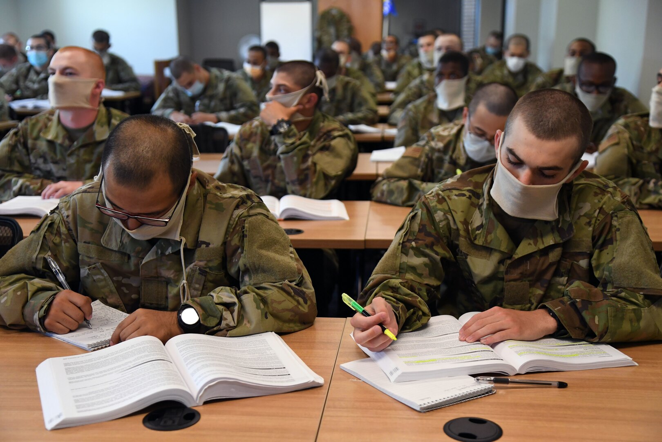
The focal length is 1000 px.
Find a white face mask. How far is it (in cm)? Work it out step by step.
Pixel: (526, 193)
Opposite edges: (493, 181), (558, 206)
Size in the image = √((558 - 493)² + (206 - 181)²) = 70 px
True size ≈ 12.1 cm
Distance from the camera = focal length · true size / size in the image = 1000 · 12.1 / 70 = 172.9 cm
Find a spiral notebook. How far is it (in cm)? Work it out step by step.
Pixel: (419, 388)
Opposite edges: (340, 367), (494, 392)
Size in the image = √((494 - 340)² + (392 - 367)²) = 156 px
True size ≈ 23.2 cm
Distance from the camera = focal length · true size / size in the image = 1000 · 23.2 / 156 = 148.7 cm
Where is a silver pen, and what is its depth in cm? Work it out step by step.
Pixel: (519, 381)
Opposite edges: (474, 378), (567, 384)
Size in the image = √((567 - 474)² + (384 - 378)²) = 93 px
True size ≈ 14.2 cm
Distance from the camera = focal length · true size / size in the image = 1000 · 14.2 / 93 = 152.7 cm
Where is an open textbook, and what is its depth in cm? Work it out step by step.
Pixel: (165, 375)
Opposite edges: (40, 391), (303, 361)
Size in the image = √((303 - 40)² + (391 - 361)²) = 265 px
True size ≈ 39.2 cm
Distance from the camera = focal length · true size / size in the image = 1000 · 39.2 / 265 = 147.9 cm
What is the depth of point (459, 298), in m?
1.908
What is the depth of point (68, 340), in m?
1.655
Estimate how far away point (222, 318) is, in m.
1.662
